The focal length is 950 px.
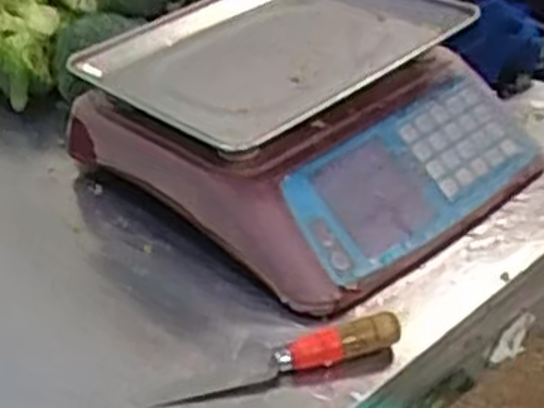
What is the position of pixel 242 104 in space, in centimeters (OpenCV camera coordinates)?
(-2.6, -8.4, 81.5)

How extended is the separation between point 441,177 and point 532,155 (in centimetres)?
11.0

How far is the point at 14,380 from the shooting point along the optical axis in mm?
694

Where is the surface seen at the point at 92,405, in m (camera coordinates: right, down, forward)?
(-0.131, 0.148, 0.678)

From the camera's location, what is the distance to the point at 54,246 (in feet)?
2.73

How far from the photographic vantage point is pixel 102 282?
80.5cm

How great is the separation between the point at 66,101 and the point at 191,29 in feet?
0.58

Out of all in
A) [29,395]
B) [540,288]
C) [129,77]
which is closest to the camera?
[29,395]

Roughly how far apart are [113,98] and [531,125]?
1.378ft

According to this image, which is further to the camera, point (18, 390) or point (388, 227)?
point (388, 227)

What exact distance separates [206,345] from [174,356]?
0.06 meters

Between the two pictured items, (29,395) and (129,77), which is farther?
(129,77)

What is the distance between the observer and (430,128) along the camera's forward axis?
85.8cm

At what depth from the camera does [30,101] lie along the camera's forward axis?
1019 mm

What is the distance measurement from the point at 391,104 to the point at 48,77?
0.38 metres

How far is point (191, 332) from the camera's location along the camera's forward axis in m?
0.79

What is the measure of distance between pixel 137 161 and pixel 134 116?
0.05 m

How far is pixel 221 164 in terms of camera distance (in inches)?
30.61

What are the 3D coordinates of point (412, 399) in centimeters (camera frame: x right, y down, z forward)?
(10.2, 14.3, 70.0)

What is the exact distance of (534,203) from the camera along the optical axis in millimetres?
876

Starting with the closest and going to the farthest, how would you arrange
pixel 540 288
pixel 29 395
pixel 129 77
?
pixel 29 395 → pixel 540 288 → pixel 129 77

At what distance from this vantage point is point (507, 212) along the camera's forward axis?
0.86 metres
